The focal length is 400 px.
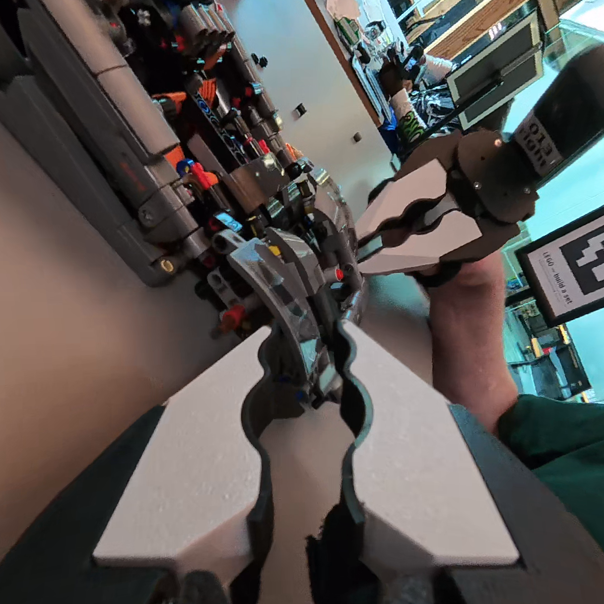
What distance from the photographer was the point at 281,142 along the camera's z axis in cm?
21.0

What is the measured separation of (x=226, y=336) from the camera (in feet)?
0.599

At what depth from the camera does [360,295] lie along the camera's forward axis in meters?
0.217

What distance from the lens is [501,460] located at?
0.075 m

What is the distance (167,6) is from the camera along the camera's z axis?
156mm

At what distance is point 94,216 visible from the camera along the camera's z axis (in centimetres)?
15.1

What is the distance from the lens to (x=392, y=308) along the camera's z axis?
37.5 centimetres

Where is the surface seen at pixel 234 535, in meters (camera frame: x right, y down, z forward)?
(-0.011, 0.040, 0.062)

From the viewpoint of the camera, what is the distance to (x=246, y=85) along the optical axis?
0.640ft

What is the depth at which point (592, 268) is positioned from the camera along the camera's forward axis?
3.117ft

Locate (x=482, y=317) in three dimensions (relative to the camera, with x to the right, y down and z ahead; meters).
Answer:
(0.183, 0.022, 0.403)
